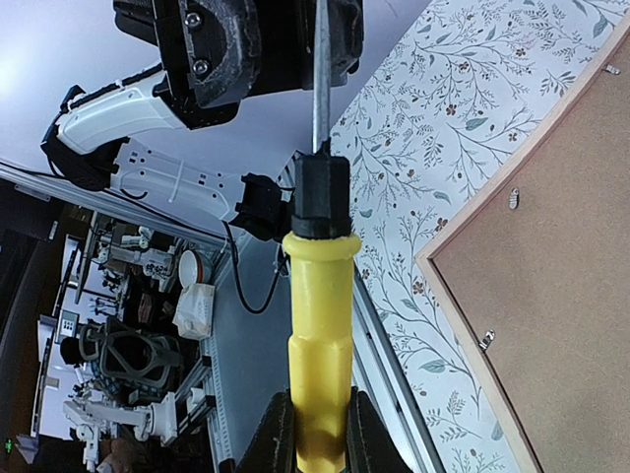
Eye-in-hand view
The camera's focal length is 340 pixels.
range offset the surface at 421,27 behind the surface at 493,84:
14 centimeters.
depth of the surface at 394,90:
52 centimeters.
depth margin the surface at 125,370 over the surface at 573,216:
152 centimeters.
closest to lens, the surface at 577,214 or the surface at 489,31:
The surface at 577,214.
